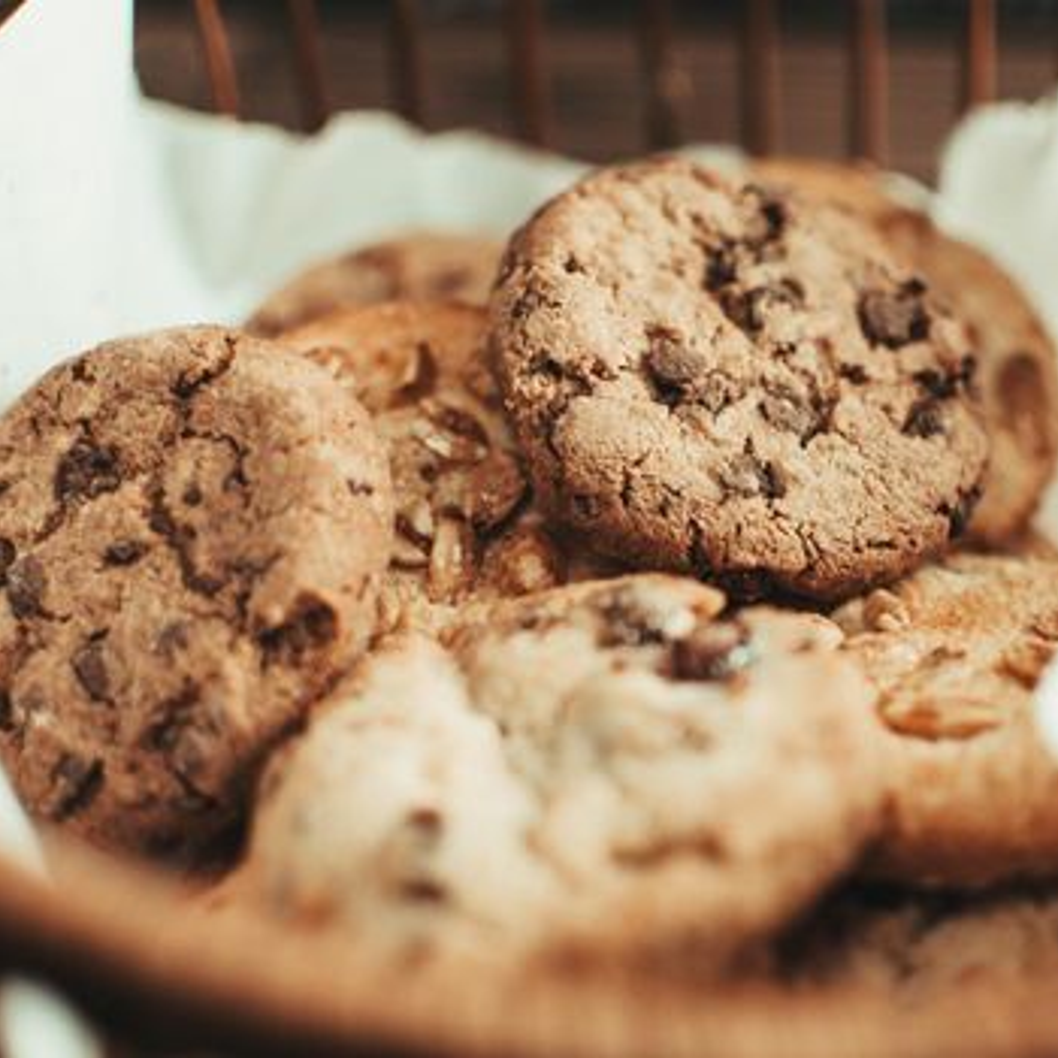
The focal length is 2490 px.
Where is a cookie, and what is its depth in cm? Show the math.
Pixel: (575, 787)
Edges: (249, 847), (866, 733)
Size in pixels = sqrt((866 - 249)^2 + (847 - 733)^2) = 627 px
Physical size ≈ 7.4 cm
Distance = focal length * physical size / size in pixels = 2490 * 7.4 / 627 = 29.4 cm
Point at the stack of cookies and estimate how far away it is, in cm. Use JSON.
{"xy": [572, 606], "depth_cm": 32.4}
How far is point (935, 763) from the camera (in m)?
0.310
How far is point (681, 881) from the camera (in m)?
0.281
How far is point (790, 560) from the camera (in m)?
0.347
